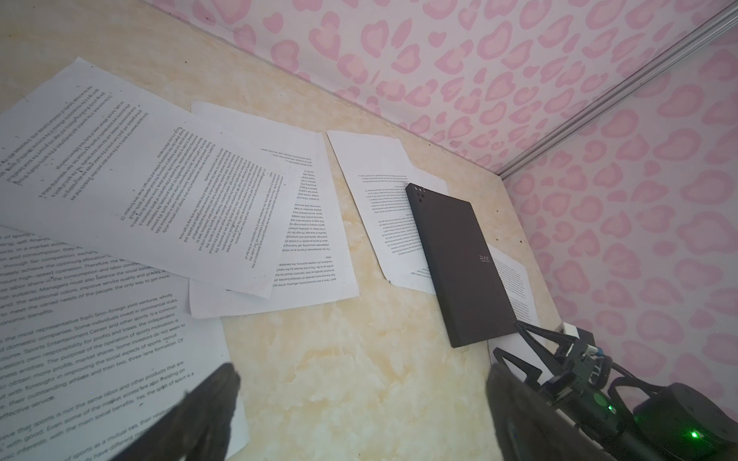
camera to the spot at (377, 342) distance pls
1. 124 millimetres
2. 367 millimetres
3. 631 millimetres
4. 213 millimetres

2. 367 millimetres

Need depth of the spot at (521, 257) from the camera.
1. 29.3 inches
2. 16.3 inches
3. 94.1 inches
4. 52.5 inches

1. 29.3 inches

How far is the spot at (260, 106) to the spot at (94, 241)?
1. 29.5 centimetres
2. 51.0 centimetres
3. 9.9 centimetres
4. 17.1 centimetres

1. 29.5 centimetres

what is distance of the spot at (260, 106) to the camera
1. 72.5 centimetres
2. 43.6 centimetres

2. 43.6 centimetres

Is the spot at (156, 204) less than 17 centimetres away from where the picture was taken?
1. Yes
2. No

2. No

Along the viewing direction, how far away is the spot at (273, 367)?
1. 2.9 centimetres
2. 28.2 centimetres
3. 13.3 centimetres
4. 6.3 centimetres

2. 28.2 centimetres

